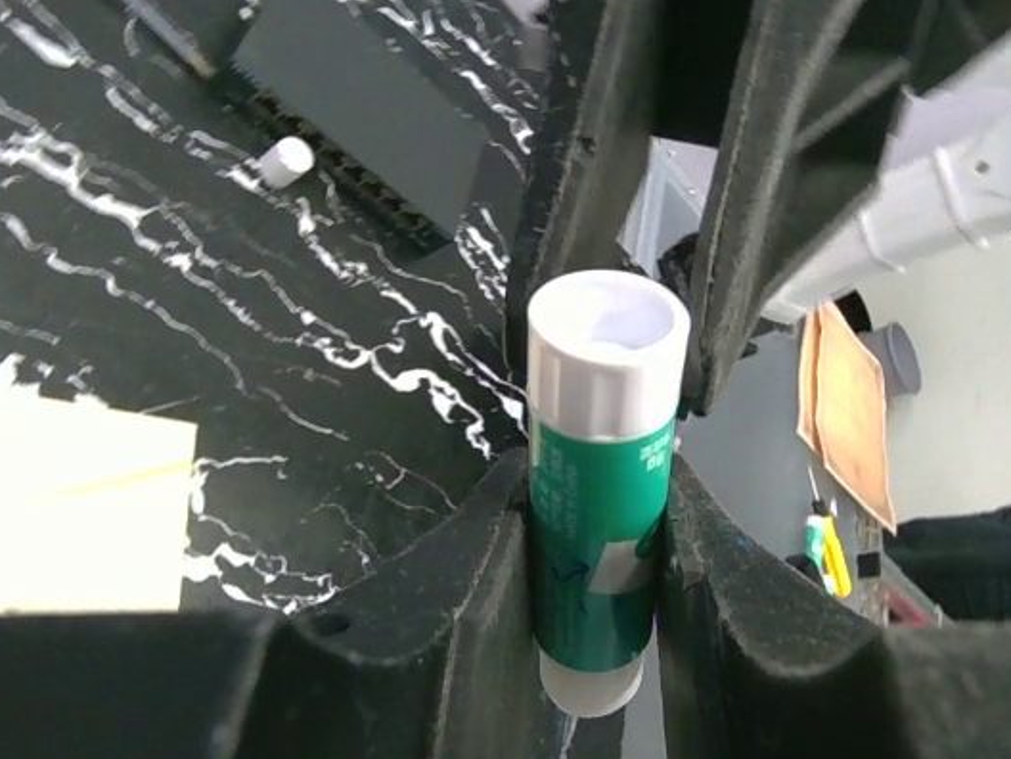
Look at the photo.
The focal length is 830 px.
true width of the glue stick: 1.8 cm
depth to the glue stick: 9.9 cm
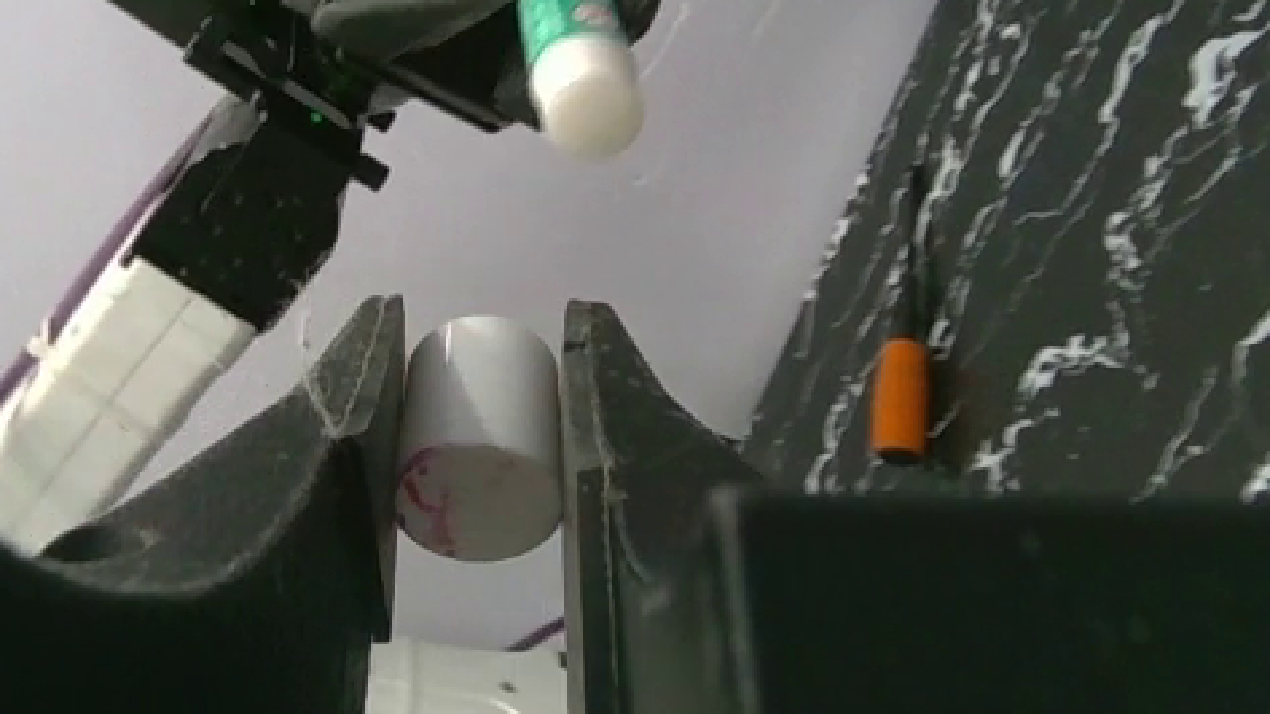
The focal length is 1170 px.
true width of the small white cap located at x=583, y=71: 1.8 cm
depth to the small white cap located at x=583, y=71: 20.1 cm
